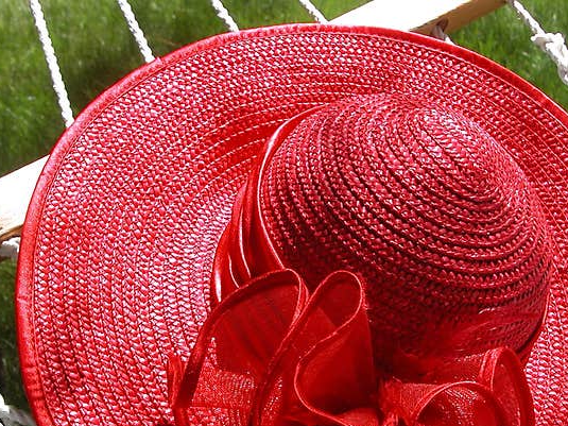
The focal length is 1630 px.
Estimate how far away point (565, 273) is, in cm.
111.5
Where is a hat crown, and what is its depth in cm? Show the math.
Position in the image: (412, 222)
Edge pixels: (285, 137), (541, 311)
Size in pixels = √((541 − 285)² + (311 − 137)²) = 310 px
Physical size ≈ 17.7 cm
Distance from the camera = focal length × physical size / size in pixels = 1630 × 17.7 / 310 = 93.1 cm
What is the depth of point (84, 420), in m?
0.974
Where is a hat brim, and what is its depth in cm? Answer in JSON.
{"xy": [155, 306], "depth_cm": 102.1}
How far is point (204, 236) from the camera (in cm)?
105.7
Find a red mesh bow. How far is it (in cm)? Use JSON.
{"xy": [350, 425], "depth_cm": 90.4}
